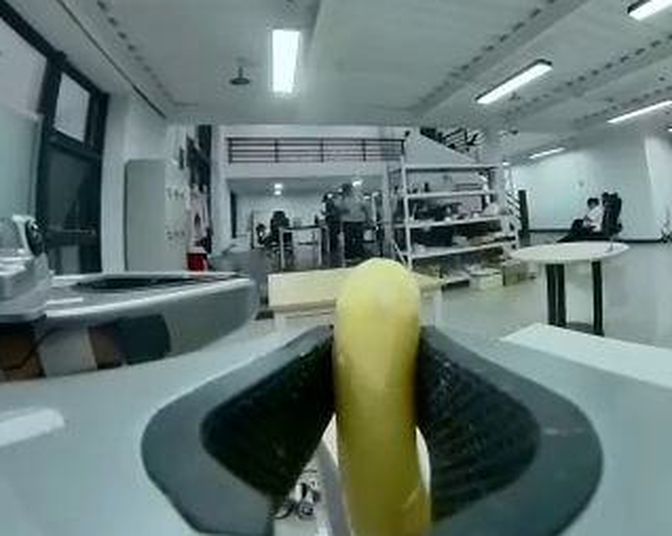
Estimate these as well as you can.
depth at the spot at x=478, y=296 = 3.6 m
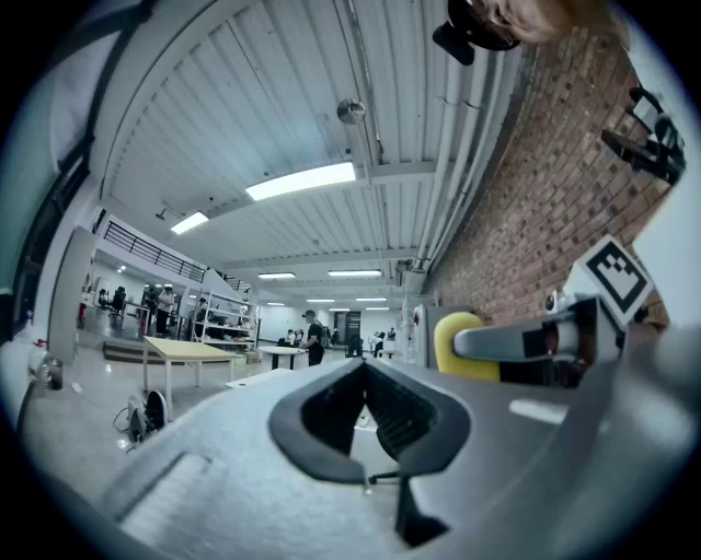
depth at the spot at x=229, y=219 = 2.2 m
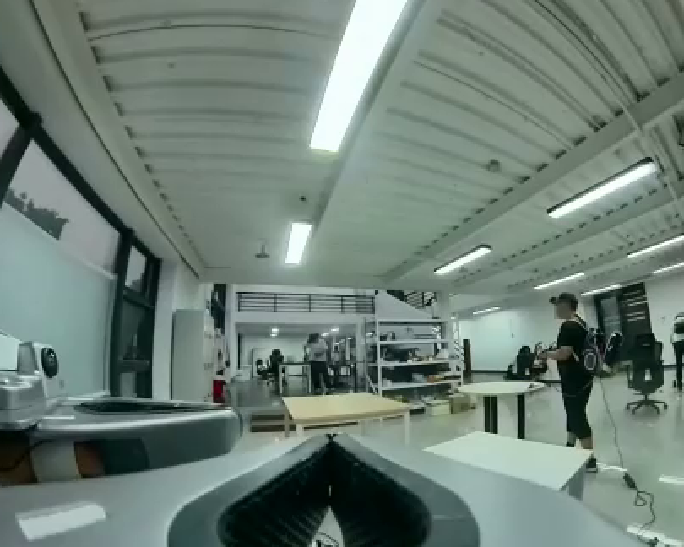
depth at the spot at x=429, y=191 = 2.5 m
